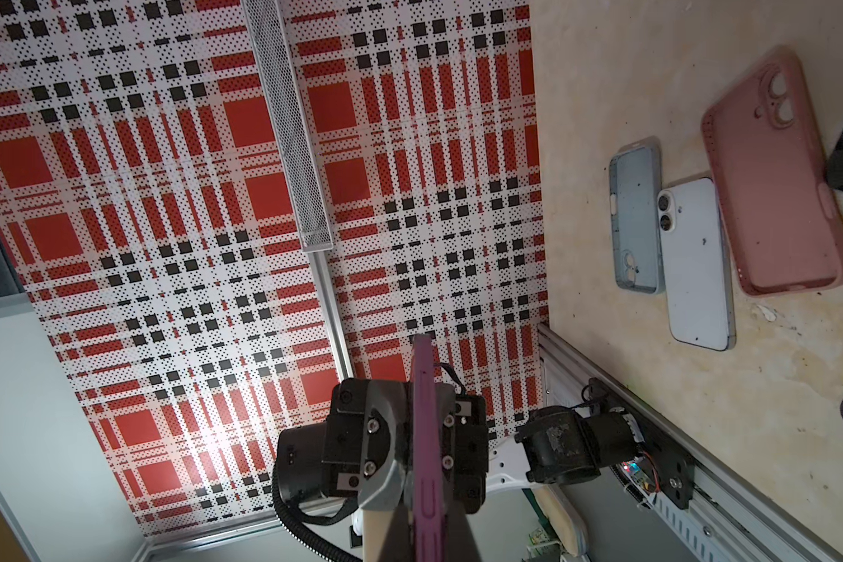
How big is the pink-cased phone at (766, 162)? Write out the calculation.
Real size ~ 15.4 cm
Endpoints: (743, 78), (801, 290)
Apparent size = sqrt((801 - 743)**2 + (290 - 78)**2) = 220 px
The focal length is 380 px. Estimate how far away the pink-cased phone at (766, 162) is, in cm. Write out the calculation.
Distance = focal length * real size / apparent size = 380 * 15.4 / 220 = 26.6 cm
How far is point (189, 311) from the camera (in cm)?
71.1
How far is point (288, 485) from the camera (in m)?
0.284
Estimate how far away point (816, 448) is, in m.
0.280
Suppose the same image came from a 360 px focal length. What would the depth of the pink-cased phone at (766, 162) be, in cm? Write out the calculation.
Distance = focal length * real size / apparent size = 360 * 15.4 / 220 = 25.2 cm
